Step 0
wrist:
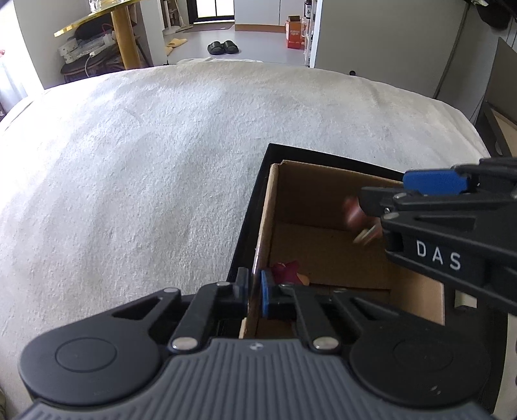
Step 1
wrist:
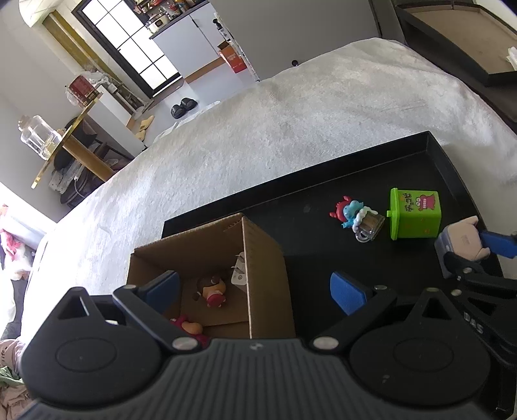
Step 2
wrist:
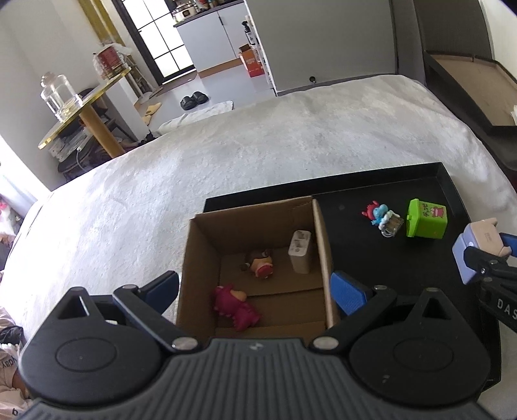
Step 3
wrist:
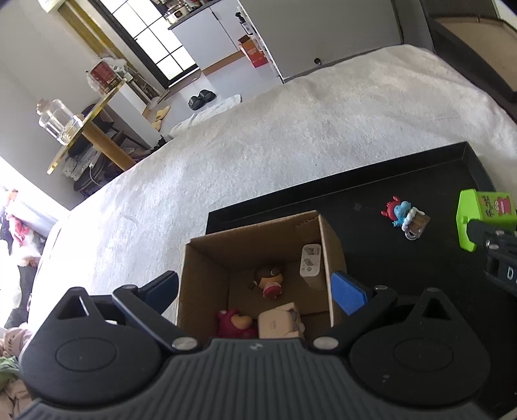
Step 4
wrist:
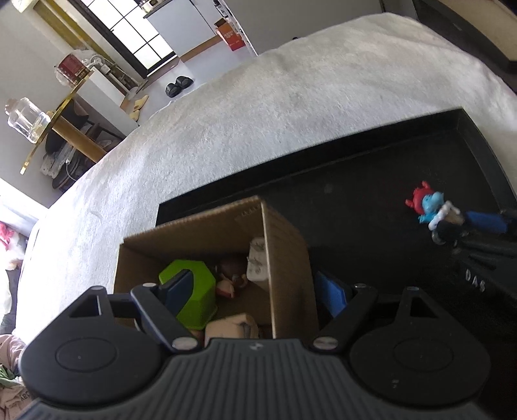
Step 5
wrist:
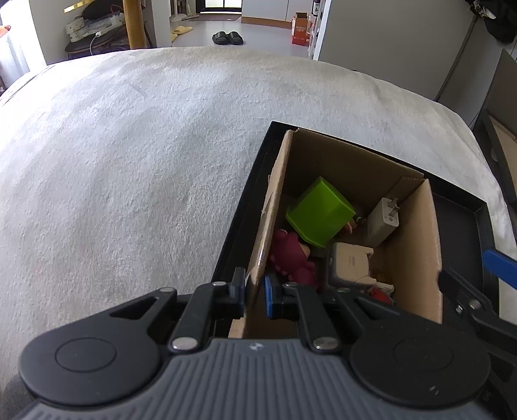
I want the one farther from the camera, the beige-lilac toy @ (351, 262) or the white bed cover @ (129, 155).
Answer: The white bed cover, by depth.
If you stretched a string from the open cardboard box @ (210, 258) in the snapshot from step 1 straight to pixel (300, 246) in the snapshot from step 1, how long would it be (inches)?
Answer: That's roughly 4.0 inches.
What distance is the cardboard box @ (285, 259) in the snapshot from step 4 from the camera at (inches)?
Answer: The cardboard box @ (285, 259) in the snapshot from step 4 sits about 5.9 inches away.
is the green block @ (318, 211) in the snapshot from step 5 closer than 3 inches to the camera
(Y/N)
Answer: N
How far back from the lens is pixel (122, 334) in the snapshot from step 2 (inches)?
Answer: Somewhere near 2.3 inches.
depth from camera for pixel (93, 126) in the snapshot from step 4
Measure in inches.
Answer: About 47.2 inches.
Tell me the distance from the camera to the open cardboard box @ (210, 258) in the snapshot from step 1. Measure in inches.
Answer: About 10.1 inches.
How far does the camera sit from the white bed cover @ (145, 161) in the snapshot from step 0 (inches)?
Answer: Maybe 13.3 inches.
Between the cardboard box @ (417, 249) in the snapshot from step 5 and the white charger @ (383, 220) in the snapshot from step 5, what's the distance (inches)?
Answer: It's about 1.8 inches.
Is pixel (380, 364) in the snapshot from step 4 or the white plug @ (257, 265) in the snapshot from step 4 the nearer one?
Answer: The nearer one is pixel (380, 364) in the snapshot from step 4.
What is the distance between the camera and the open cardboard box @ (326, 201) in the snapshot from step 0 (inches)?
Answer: About 8.8 inches from the camera.
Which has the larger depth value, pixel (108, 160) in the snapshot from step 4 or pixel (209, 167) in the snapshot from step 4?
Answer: That would be pixel (108, 160) in the snapshot from step 4.
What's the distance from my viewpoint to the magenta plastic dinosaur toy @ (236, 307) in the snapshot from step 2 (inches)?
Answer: Around 10.5 inches.
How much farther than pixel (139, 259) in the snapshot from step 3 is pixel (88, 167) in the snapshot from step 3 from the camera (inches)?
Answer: Around 30.4 inches, I think.
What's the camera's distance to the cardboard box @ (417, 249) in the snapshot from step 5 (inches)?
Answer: It's roughly 7.2 inches from the lens.
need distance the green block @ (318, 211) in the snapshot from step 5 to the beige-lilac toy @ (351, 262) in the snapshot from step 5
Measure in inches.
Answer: Just about 2.0 inches.
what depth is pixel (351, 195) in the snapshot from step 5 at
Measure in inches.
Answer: About 9.5 inches.
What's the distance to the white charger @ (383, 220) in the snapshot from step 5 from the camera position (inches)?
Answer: It's about 8.4 inches away.
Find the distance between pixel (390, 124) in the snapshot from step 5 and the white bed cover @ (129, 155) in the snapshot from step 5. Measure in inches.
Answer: Estimated: 18.5 inches.
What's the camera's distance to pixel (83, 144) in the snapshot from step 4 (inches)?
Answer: I'd estimate 32.3 inches.
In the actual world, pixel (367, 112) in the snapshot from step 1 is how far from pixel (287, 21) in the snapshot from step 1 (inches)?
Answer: approx 46.0 inches
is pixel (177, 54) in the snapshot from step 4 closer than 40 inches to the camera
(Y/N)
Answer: N
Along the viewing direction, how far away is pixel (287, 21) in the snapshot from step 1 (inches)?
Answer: Roughly 40.3 inches.
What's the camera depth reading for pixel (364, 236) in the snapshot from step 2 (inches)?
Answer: Maybe 11.9 inches.
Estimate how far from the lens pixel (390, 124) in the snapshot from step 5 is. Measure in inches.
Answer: Somewhere near 15.8 inches.
